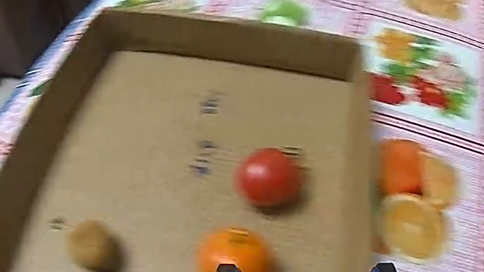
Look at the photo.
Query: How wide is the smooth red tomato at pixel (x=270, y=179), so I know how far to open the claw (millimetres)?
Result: 34 mm
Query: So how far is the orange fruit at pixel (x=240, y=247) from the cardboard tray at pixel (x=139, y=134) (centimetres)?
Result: 11.9 cm
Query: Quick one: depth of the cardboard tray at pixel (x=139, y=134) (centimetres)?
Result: 26.1 cm
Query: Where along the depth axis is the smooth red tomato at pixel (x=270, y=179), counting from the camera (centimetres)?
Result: 22.5 cm
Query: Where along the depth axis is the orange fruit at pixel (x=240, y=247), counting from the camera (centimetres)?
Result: 19.5 cm
